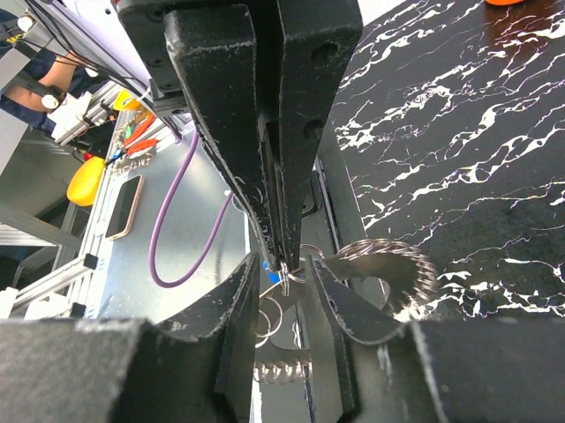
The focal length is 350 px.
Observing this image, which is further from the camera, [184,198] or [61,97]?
[61,97]

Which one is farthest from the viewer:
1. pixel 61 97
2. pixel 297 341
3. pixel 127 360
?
pixel 61 97

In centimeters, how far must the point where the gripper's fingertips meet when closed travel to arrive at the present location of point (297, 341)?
26.6

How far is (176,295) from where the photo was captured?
530mm

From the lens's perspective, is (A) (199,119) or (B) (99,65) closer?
(A) (199,119)

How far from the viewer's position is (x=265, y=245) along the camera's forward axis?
0.518 feet

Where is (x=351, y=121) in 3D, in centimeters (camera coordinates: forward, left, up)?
(51.2, -9.7, 14.0)

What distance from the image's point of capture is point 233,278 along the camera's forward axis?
0.363 feet

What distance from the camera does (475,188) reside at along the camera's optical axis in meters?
0.364

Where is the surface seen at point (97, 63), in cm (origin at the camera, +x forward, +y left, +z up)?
(65.7, 36.2, 29.3)

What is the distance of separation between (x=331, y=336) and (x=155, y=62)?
0.309 feet

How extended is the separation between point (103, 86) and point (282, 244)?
1371mm

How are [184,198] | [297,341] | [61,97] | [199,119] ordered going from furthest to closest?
[61,97], [184,198], [297,341], [199,119]

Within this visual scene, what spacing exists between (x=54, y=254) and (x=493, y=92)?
255.6 centimetres

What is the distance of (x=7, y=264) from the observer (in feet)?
7.778

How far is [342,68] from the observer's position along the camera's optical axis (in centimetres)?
10.2

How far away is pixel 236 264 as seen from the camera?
1.621 ft

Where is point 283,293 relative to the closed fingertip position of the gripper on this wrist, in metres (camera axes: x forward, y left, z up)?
(0.025, -0.001, -0.020)

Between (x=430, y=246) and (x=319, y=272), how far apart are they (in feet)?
0.920

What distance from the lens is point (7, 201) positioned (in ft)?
8.015

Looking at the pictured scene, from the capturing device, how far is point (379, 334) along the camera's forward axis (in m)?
0.040

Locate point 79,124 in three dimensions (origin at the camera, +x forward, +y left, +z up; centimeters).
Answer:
(119.6, 72.0, 31.7)

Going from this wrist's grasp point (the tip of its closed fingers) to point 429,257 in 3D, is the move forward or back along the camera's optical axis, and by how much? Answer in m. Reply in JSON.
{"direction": "forward", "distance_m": 0.205}

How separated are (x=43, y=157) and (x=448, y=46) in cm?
302.0

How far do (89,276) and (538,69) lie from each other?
0.807m

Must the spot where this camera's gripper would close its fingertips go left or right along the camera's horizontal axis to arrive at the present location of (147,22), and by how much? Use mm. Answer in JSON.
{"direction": "left", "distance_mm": 33}

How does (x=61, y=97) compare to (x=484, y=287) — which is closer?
(x=484, y=287)
